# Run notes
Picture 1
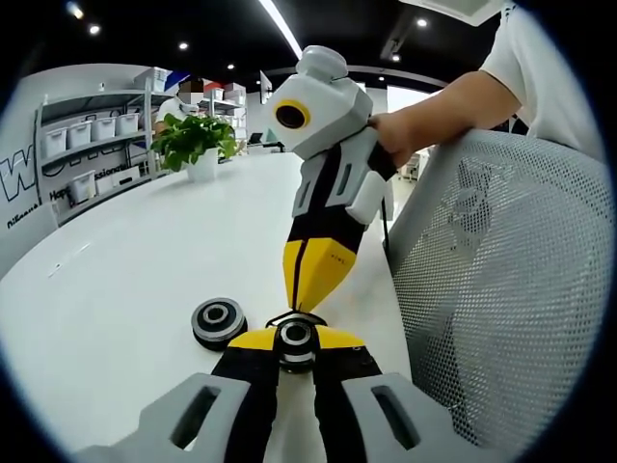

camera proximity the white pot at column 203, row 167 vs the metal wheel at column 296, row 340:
The metal wheel.
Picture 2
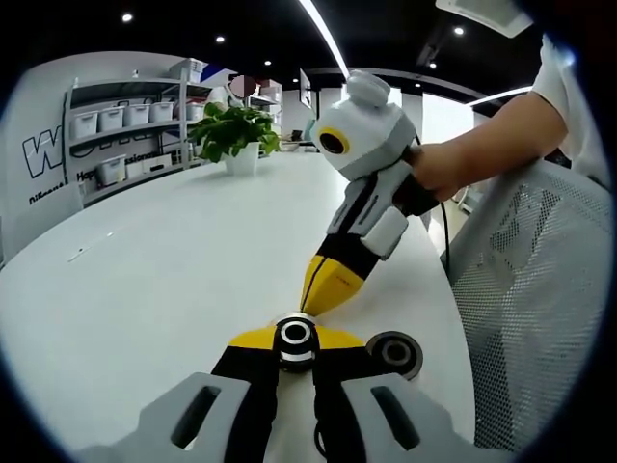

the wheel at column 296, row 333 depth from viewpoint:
13 cm.
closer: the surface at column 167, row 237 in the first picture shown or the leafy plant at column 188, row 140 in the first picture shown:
The surface at column 167, row 237 in the first picture shown.
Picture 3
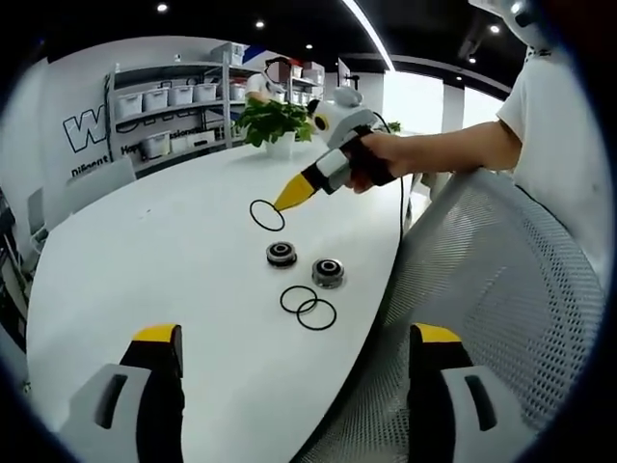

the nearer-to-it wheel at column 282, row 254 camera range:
28 cm.
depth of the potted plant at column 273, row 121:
78 cm.
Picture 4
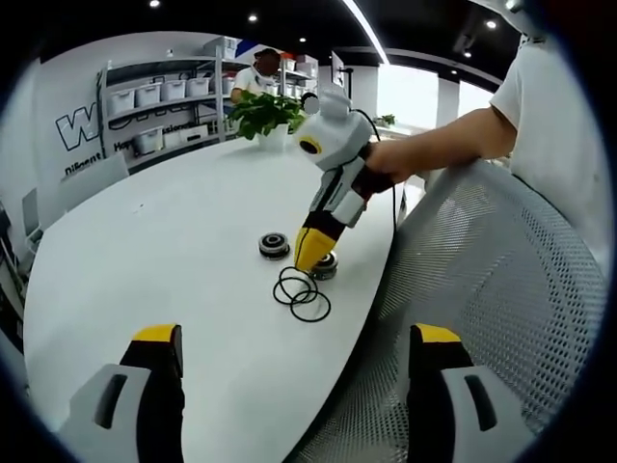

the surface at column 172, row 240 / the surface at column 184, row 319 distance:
17 cm.
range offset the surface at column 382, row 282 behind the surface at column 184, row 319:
9 cm.
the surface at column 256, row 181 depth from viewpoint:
53 cm.
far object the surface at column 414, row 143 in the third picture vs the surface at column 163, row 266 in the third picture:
The surface at column 163, row 266 in the third picture.
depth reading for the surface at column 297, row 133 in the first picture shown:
15 cm.
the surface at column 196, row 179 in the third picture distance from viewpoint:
66 cm.
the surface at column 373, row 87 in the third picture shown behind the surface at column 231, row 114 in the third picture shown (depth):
166 cm.
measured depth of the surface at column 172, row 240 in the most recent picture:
31 cm.
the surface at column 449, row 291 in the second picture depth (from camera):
18 cm.
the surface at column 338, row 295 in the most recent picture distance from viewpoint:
23 cm.
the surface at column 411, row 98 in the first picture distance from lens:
421 cm.
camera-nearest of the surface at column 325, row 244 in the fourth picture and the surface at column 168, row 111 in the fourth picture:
The surface at column 325, row 244 in the fourth picture.
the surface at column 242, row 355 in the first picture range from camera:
8 cm.
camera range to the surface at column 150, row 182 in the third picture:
69 cm.
